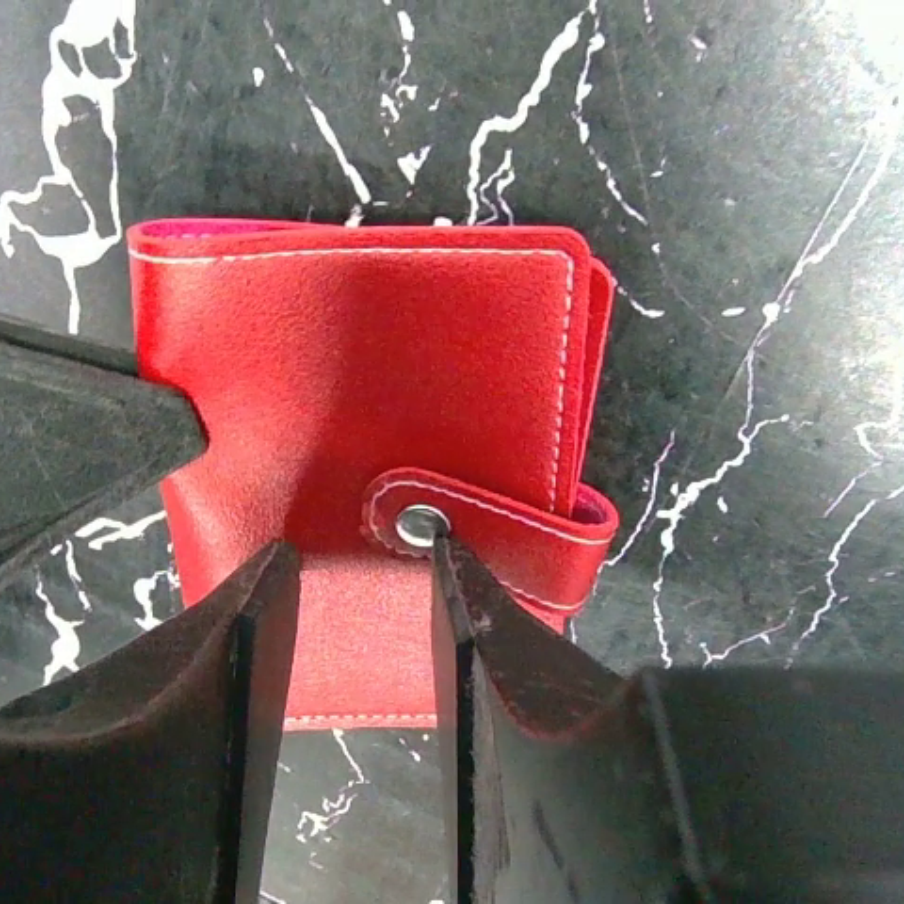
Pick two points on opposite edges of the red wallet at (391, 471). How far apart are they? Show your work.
Real span ~ 7.2 cm
Edges: (172, 475), (579, 469)
Span in the image = sqrt((579 - 172)**2 + (475 - 469)**2) = 407 px
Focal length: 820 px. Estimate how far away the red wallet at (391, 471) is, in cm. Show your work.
Distance from the camera = focal length * real span / span in the image = 820 * 7.2 / 407 = 14.5 cm
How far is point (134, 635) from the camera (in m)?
0.222
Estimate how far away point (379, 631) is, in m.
0.157
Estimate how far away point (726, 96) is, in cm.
11.4
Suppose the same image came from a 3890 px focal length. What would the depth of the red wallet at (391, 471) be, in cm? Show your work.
Distance from the camera = focal length * real span / span in the image = 3890 * 7.2 / 407 = 68.8 cm
